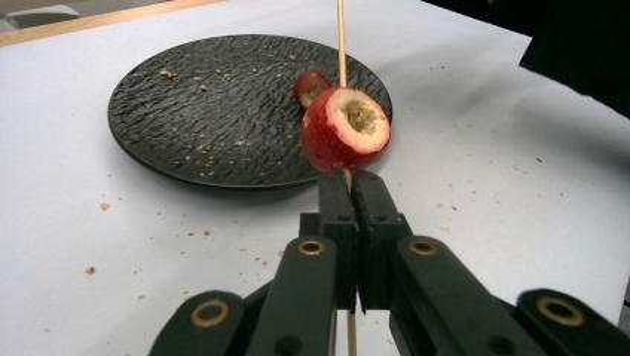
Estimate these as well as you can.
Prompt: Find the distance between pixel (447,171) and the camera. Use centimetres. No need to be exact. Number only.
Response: 24

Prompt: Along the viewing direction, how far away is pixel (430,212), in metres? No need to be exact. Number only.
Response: 0.21

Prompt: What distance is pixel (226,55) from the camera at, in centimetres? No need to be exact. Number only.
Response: 30

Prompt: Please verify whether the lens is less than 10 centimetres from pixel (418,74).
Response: Nope

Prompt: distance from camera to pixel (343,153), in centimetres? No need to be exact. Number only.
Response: 9

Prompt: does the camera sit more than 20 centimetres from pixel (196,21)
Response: Yep

